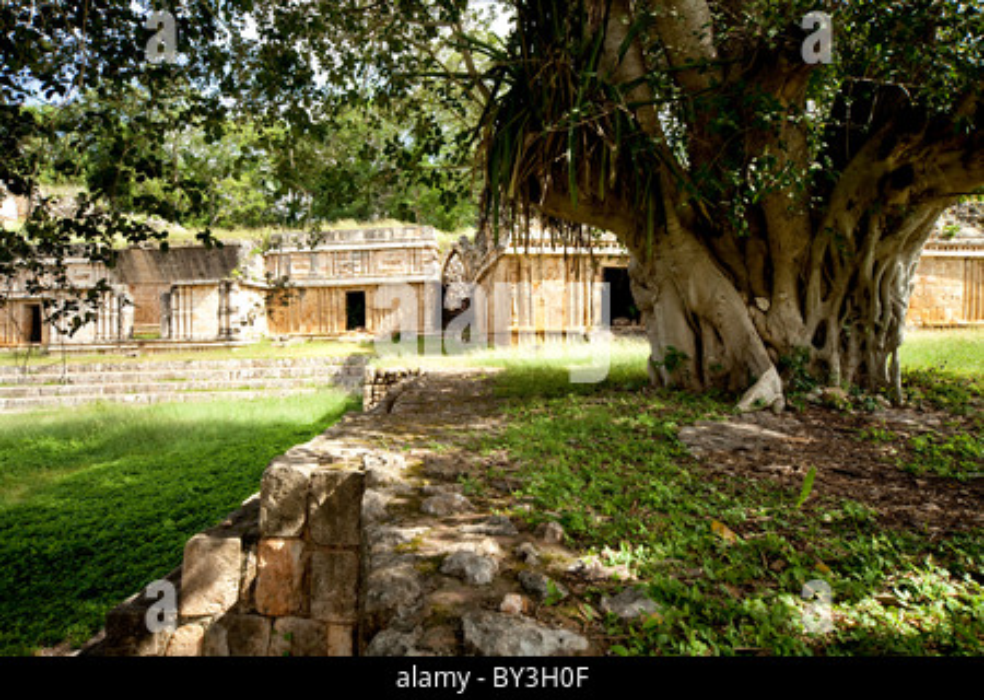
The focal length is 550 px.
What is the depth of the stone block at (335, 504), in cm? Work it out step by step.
Endpoints: (335, 469), (335, 547)
Physical size ≈ 36.3 cm
Size in pixels = 547 − 469 = 78 px
Distance from the camera = focal length × physical size / size in pixels = 550 × 36.3 / 78 = 256.0 cm
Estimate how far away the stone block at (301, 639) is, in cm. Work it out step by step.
Endpoints: (270, 636), (326, 636)
Physical size ≈ 25.5 cm
Size in pixels = 326 − 270 = 56 px
Distance from the camera = focal length × physical size / size in pixels = 550 × 25.5 / 56 = 250.4 cm
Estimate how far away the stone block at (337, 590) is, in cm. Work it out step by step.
Endpoints: (334, 549), (334, 621)
Physical size ≈ 32.9 cm
Size in pixels = 621 − 549 = 72 px
Distance from the camera = focal length × physical size / size in pixels = 550 × 32.9 / 72 = 251.3 cm
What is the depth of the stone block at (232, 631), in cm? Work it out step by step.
Endpoints: (204, 634), (271, 634)
Physical size ≈ 30.9 cm
Size in pixels = 271 − 204 = 67 px
Distance from the camera = focal length × physical size / size in pixels = 550 × 30.9 / 67 = 253.7 cm
